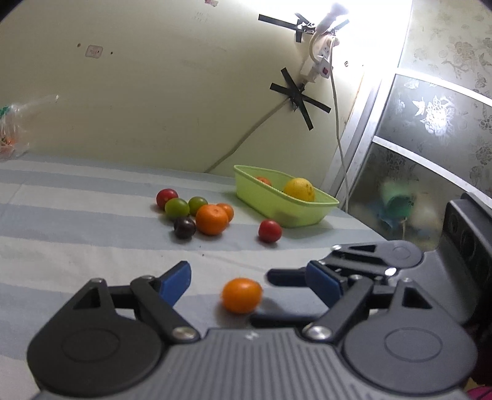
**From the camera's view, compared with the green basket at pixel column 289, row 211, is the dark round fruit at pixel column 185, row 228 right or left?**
left

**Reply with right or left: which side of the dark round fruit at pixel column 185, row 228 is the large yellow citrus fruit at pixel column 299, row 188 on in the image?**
right

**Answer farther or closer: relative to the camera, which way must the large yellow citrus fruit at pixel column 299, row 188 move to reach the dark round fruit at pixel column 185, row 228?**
closer

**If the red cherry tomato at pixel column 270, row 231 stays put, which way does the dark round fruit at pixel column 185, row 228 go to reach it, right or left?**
right

